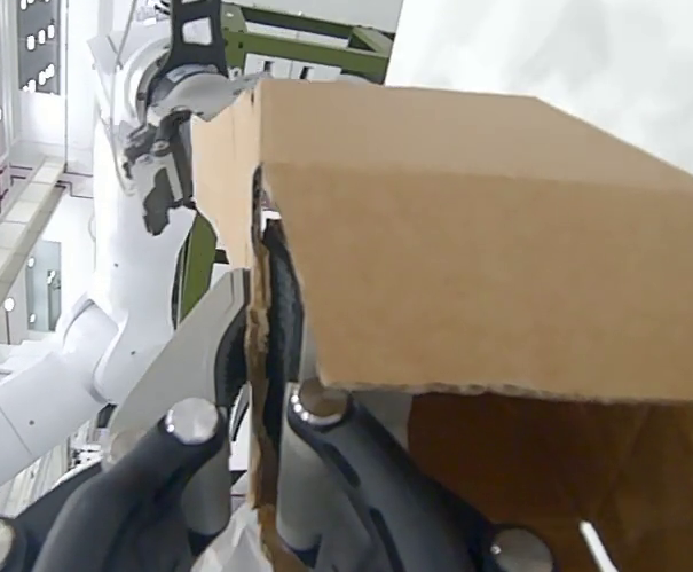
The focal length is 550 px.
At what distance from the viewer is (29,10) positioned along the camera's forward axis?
590.5 centimetres

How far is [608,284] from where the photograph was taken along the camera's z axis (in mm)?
82

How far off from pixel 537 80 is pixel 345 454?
0.346m

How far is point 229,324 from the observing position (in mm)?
107

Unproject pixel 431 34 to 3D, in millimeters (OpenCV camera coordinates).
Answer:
(76, -232, 502)

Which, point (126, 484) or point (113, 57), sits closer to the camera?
point (126, 484)

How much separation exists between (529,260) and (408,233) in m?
0.018

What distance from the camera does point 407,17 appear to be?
1.803ft

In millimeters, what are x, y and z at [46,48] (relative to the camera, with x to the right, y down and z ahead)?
(-3673, -2902, 6067)

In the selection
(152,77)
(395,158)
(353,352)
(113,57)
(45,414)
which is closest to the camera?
(353,352)

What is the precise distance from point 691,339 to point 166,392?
81 millimetres

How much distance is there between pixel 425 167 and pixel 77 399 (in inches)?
20.78

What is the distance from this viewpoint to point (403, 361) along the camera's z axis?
6.9 cm

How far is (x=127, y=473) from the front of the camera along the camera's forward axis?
0.244 ft

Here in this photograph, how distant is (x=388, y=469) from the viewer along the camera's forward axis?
76 millimetres

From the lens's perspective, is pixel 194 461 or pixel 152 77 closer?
pixel 194 461

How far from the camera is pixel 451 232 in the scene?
0.083 meters

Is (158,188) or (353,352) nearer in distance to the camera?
(353,352)

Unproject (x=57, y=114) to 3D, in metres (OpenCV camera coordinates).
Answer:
(-3.619, -2.146, 6.281)

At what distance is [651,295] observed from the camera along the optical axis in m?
0.082

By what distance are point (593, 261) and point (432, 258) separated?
2.5cm

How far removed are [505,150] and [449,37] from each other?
0.413m

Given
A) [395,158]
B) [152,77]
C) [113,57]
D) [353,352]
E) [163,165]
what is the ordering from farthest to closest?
[113,57], [152,77], [163,165], [395,158], [353,352]
